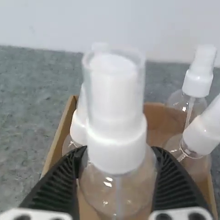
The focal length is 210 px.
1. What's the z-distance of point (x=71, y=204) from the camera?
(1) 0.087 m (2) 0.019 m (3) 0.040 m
1
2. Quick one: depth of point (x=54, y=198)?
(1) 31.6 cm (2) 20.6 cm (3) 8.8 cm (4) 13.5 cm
3
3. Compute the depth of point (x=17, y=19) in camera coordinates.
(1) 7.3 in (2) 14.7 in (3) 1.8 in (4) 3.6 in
2
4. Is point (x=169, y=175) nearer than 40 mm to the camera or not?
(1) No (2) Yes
1
